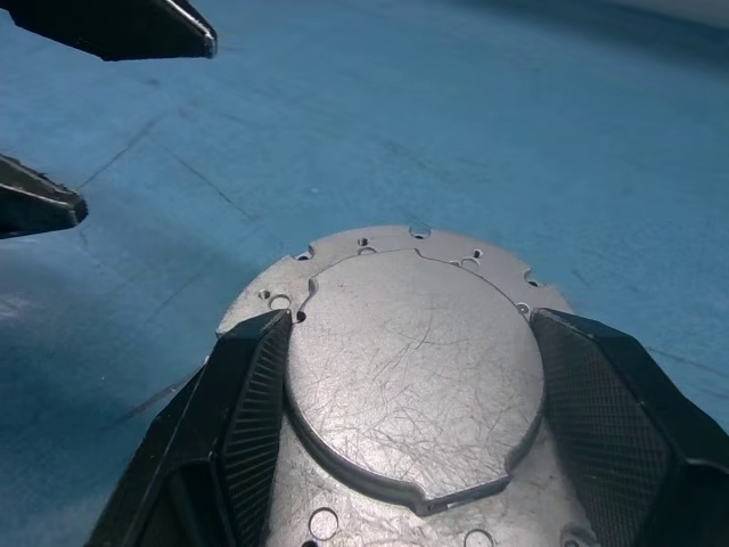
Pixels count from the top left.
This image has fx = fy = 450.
* **the spot at pixel (x=541, y=513) or the spot at pixel (x=81, y=155) farther away:** the spot at pixel (x=81, y=155)
* **point-to-point distance the spot at pixel (x=541, y=513)–the spot at pixel (x=84, y=410):** 11.2 centimeters
* **straight-line distance the spot at pixel (x=149, y=50) to the spot at pixel (x=633, y=226):** 18.6 centimeters
* **farthest of the spot at pixel (x=84, y=410) and the spot at pixel (x=633, y=226):** the spot at pixel (x=633, y=226)
* **depth to the spot at pixel (x=523, y=52):** 29.9 centimeters
* **the spot at pixel (x=265, y=87) depth (from camera):** 24.5 centimeters
* **straight-line distance the spot at pixel (x=81, y=155) to the spot at pixel (x=265, y=87):** 10.1 centimeters
* **the spot at pixel (x=149, y=50) depth estimate:** 10.7 centimeters
